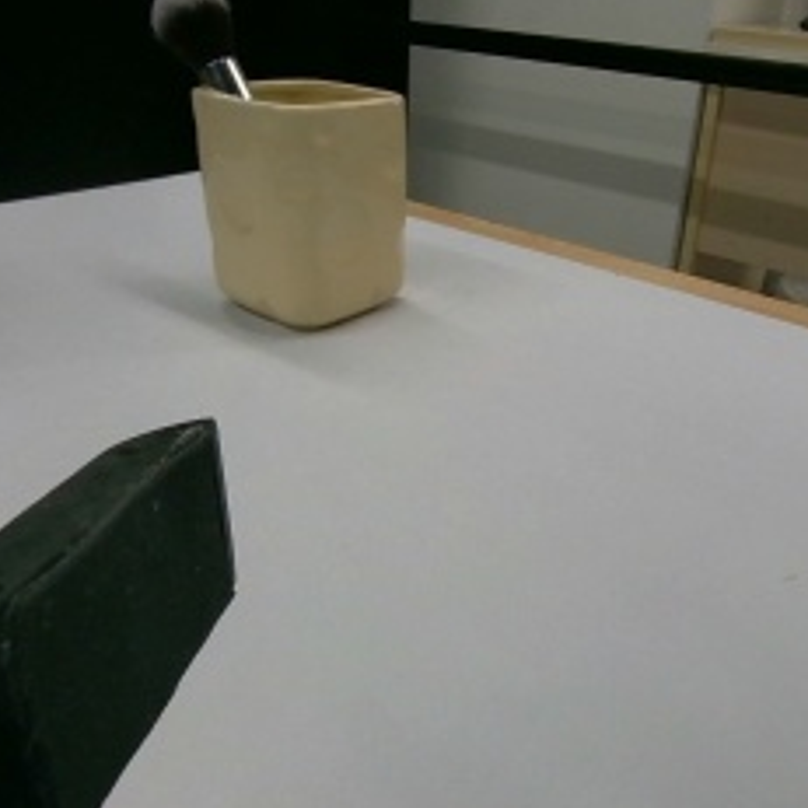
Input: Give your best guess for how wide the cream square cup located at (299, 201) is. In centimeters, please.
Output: The cream square cup located at (299, 201) is approximately 9.7 centimeters in width.
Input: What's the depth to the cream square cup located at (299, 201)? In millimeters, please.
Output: The depth of the cream square cup located at (299, 201) is 354 millimeters.
